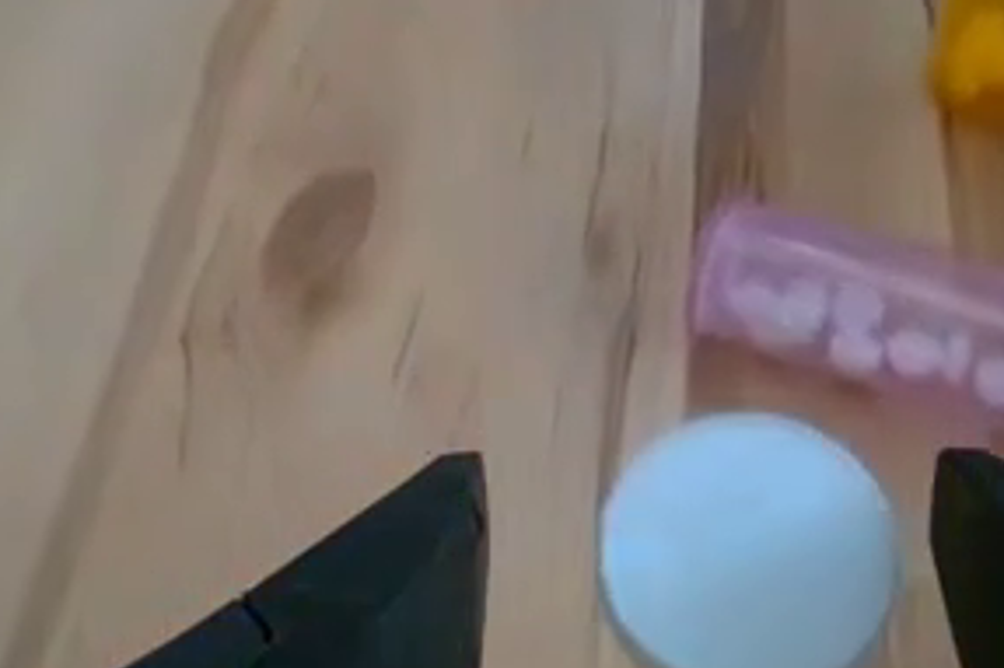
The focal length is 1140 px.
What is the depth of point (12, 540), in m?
0.17
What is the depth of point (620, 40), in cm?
22.1
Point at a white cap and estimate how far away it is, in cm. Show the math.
Location: (750, 557)
Endpoints: (603, 557), (897, 557)
Span in pixels = 897 − 603 = 294 px
Actual span ≈ 2.6 cm
Distance from the camera = focal length × actual span / span in pixels = 1140 × 2.6 / 294 = 10.1 cm
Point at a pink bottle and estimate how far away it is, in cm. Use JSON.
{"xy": [991, 340], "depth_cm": 17.2}
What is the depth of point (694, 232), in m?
0.19
